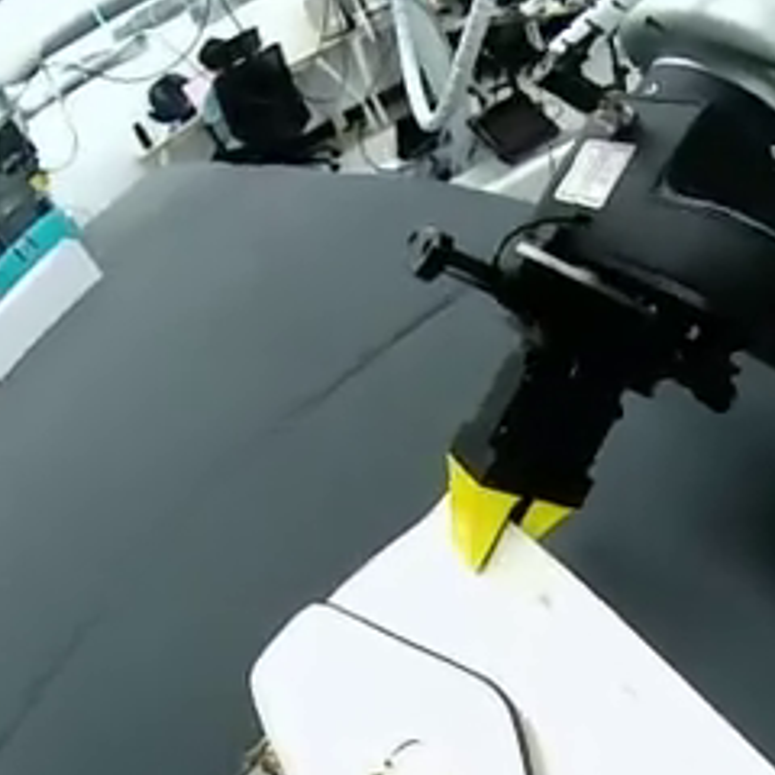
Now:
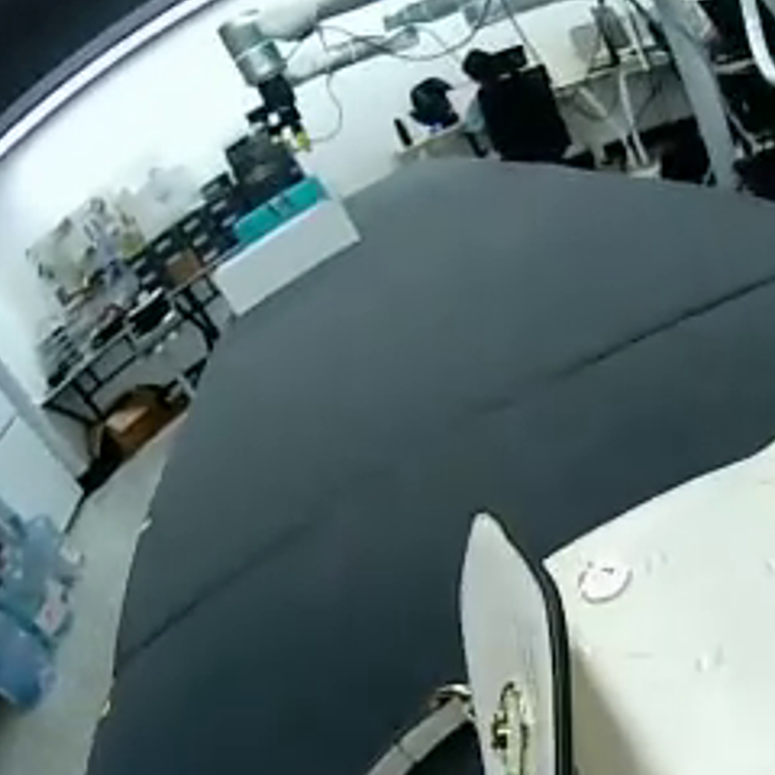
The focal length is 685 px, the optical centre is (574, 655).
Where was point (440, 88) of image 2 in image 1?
[177, 83]
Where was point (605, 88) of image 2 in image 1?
[340, 56]
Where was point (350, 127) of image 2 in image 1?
[87, 148]
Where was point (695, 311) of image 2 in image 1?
[404, 337]
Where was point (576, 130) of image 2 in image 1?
[314, 103]
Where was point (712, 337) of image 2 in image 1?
[419, 365]
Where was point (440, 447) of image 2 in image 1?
[197, 521]
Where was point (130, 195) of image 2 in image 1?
out of view
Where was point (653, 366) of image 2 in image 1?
[368, 407]
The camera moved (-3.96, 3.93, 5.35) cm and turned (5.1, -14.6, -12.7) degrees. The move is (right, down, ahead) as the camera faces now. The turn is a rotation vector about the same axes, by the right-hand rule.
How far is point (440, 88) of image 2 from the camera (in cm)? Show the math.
Match in image 1: (177, 83)
Lens distortion: too large to triangulate
Depth by eye: about 346.1 cm
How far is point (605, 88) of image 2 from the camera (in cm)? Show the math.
Match in image 1: (340, 56)
Lens distortion: too large to triangulate
Depth by eye: about 364.8 cm
